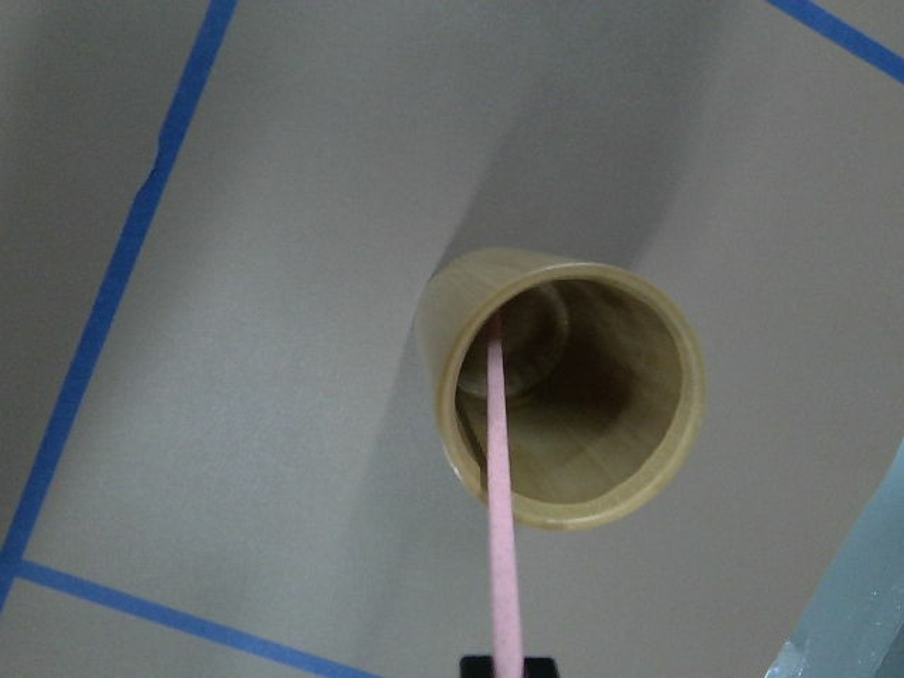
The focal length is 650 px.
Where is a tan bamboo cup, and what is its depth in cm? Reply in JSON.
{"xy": [579, 373], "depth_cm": 27.6}
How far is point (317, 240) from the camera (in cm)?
30.0
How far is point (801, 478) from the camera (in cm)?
35.2
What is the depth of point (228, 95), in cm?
28.4
